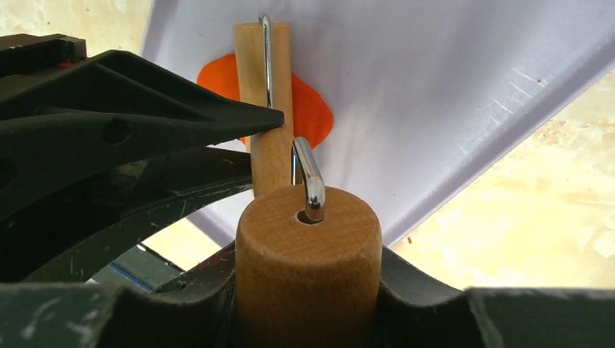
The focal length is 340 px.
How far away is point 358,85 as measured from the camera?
20.1 cm

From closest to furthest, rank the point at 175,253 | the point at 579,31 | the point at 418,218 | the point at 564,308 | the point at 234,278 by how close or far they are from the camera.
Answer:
the point at 564,308 < the point at 234,278 < the point at 579,31 < the point at 418,218 < the point at 175,253

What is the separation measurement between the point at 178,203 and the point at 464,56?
0.509ft

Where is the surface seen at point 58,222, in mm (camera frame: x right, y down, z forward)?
(-83, 16, 116)

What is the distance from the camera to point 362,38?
188mm

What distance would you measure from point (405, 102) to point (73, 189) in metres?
0.165

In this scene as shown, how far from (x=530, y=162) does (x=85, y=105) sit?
0.211 metres

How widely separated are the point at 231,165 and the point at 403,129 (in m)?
0.103

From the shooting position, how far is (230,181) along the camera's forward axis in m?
0.161

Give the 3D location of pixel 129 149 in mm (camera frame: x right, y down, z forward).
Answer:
(-57, -8, 110)

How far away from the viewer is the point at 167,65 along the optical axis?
25.2 cm

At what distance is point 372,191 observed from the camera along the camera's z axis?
231 mm

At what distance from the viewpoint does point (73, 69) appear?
11.5cm

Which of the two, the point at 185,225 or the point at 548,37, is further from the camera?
the point at 185,225

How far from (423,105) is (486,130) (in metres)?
0.037

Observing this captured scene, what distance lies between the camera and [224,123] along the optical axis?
0.463 ft

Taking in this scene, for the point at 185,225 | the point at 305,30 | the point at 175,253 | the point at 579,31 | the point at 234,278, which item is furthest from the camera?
the point at 175,253

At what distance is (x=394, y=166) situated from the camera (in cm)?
21.6

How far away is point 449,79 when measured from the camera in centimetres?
18.0

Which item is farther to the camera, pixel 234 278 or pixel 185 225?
pixel 185 225

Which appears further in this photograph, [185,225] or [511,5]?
[185,225]

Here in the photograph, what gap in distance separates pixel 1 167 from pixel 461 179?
20.4 cm

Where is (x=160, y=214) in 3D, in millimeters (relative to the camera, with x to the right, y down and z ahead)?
(-58, 16, 136)
